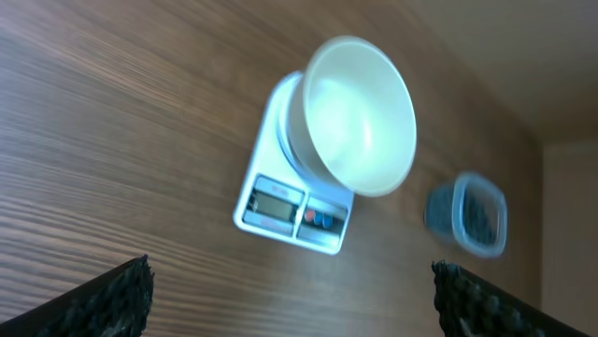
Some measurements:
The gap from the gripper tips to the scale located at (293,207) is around 26.2 centimetres.
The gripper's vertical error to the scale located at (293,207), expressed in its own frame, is 12.5 centimetres down.
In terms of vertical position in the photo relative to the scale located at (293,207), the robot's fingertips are further down.
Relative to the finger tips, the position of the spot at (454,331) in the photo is lower.
